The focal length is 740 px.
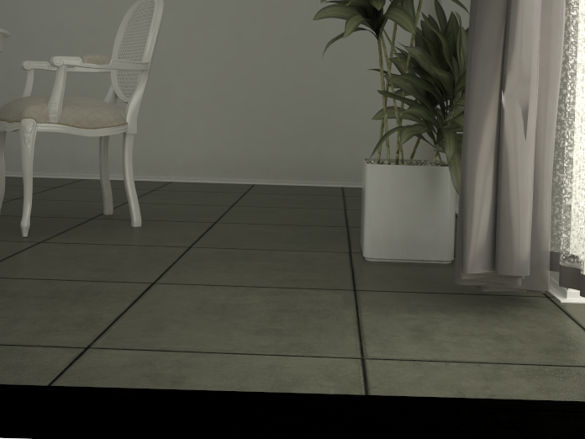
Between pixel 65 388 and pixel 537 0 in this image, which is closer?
pixel 65 388

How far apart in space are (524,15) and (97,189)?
3.34 meters

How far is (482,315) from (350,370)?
1.93ft

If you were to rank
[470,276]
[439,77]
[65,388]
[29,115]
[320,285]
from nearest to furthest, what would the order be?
[65,388]
[470,276]
[320,285]
[439,77]
[29,115]

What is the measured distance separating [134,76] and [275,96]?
188cm

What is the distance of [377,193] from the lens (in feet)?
8.82

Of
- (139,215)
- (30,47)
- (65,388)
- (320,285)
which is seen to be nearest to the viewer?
(65,388)

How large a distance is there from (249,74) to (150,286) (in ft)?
10.2

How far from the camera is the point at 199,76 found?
17.0ft

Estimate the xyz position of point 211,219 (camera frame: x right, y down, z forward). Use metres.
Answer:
(-0.39, 0.00, 3.60)

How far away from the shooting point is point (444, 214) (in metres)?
2.68

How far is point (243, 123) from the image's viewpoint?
520 centimetres

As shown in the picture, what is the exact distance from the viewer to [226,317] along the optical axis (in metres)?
1.99

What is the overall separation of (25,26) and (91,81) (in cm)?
61

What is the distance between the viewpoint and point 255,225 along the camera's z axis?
3.46 meters

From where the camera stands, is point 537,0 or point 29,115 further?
point 29,115

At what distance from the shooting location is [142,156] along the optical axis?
5278 mm

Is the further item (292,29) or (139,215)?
(292,29)

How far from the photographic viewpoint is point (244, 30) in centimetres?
511

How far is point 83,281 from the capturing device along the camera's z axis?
7.67 ft

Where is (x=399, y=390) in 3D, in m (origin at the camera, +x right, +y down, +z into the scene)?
(0.21, 0.33, 1.51)

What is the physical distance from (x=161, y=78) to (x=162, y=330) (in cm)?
361

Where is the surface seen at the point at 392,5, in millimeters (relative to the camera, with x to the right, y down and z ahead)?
(348, -737, 2495)
